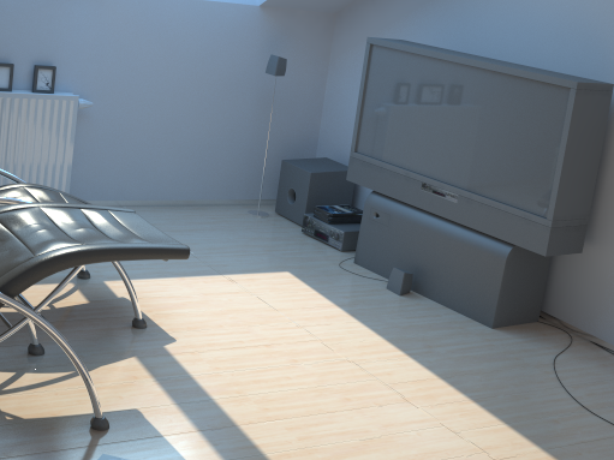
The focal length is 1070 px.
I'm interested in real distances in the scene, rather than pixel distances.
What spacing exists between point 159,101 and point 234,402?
3370mm

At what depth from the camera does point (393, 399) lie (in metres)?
4.88

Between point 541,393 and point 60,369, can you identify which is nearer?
point 60,369

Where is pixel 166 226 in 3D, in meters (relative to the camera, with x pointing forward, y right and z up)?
(7.18, -0.95, 0.03)

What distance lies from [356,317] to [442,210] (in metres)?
0.92

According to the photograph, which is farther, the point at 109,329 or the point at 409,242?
the point at 409,242

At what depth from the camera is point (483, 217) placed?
6.11 meters

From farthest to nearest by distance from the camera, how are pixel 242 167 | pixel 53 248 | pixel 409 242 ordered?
pixel 242 167, pixel 409 242, pixel 53 248

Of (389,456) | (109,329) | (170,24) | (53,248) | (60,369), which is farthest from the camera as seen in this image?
(170,24)

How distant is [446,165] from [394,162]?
0.45 metres

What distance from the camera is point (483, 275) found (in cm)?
609

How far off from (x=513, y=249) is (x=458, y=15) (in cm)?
177

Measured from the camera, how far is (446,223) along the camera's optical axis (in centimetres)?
634

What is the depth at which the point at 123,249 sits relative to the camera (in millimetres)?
4091

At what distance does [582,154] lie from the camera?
573 cm

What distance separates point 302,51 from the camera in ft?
26.2

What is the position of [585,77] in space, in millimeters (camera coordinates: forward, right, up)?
(6026, 1579, 865)

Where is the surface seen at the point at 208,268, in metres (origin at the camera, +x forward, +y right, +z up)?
(6.39, -0.59, -0.23)

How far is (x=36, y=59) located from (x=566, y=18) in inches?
132

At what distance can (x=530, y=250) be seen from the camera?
585cm

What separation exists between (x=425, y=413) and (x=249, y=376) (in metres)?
0.81

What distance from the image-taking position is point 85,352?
4.90 meters
